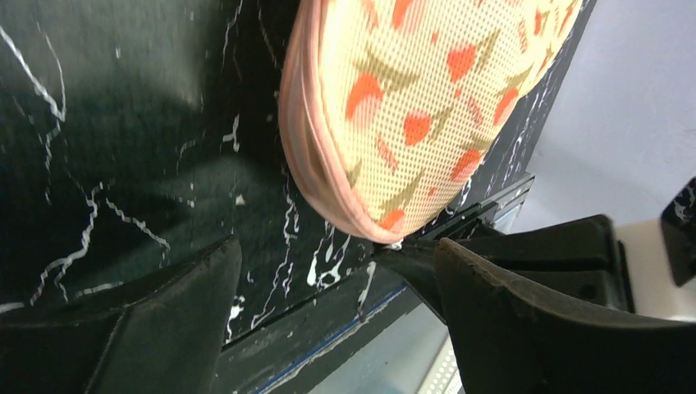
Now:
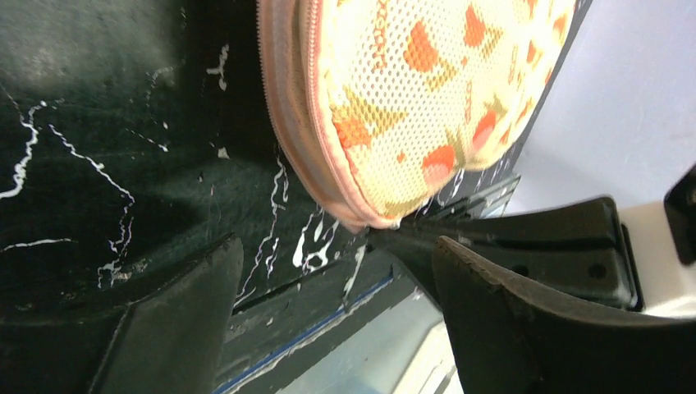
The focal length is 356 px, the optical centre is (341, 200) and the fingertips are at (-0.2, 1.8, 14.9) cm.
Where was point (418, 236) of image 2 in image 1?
[419, 257]
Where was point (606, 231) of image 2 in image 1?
[599, 252]
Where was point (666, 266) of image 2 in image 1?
[659, 287]
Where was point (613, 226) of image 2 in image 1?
[607, 246]
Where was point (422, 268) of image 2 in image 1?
[425, 283]
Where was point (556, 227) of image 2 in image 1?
[551, 247]
